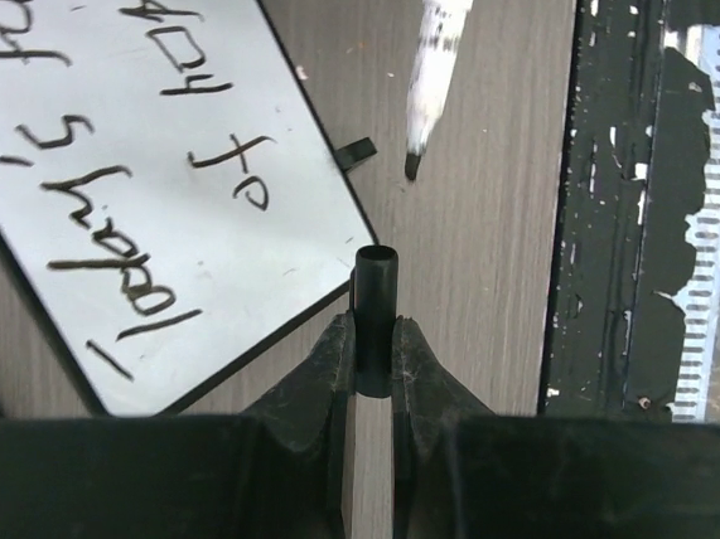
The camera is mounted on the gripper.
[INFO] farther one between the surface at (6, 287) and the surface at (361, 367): the surface at (6, 287)
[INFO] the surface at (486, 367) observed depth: 41.3cm
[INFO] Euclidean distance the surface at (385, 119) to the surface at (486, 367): 20.0cm
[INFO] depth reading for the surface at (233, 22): 33.2cm
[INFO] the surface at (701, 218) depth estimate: 39.6cm
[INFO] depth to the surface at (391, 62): 38.2cm
